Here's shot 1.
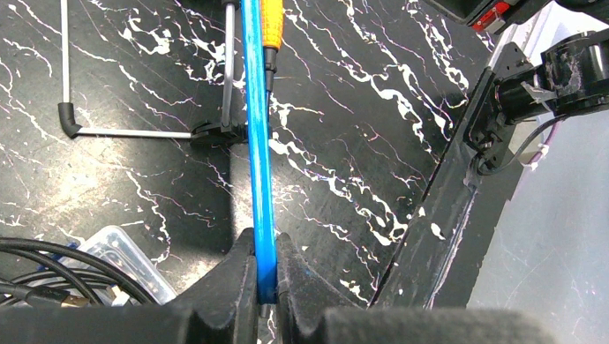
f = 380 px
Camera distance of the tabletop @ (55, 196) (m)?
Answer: Approximately 0.268 m.
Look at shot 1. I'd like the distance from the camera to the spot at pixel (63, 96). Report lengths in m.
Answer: Approximately 0.283 m.
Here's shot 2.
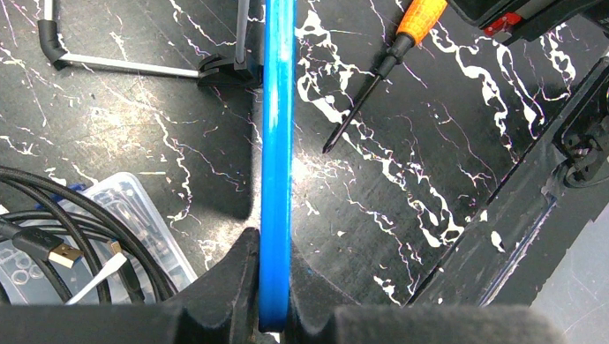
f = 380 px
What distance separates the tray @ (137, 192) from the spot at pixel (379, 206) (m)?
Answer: Approximately 0.205 m.
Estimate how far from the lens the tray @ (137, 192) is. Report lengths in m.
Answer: Approximately 0.226 m.
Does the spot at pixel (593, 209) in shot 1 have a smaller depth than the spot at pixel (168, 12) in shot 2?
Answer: No.
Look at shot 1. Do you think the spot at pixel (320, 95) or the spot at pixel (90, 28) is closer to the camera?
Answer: The spot at pixel (90, 28).
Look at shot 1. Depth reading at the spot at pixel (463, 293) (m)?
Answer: Approximately 0.467 m.
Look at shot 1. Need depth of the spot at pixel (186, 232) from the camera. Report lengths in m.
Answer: Approximately 0.313 m.
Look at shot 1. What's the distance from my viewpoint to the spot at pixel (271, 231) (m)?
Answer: Approximately 0.109 m.
